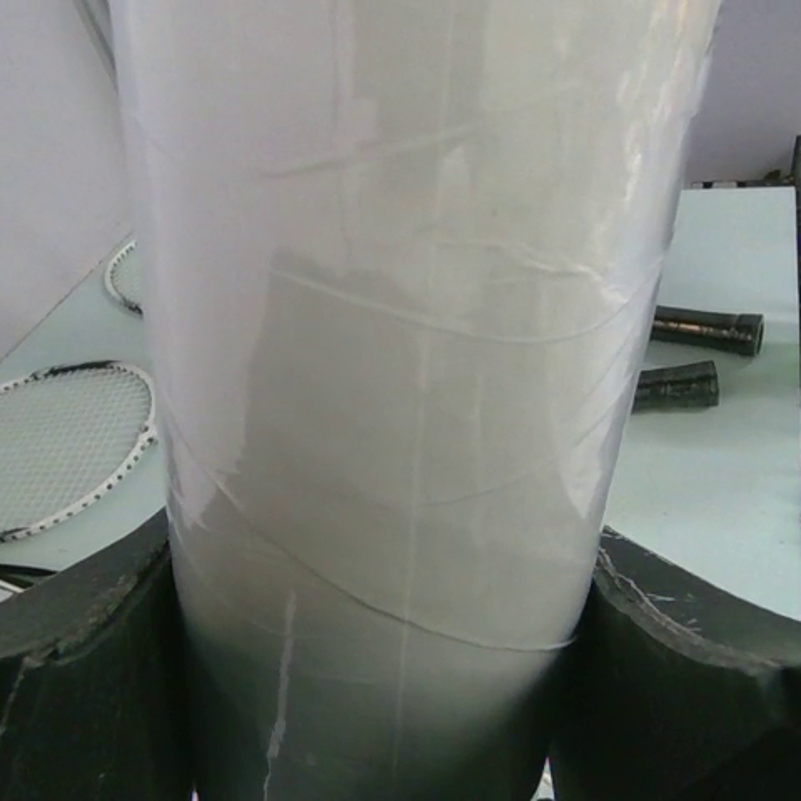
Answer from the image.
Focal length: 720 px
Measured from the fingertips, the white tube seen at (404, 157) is 100 millimeters away.
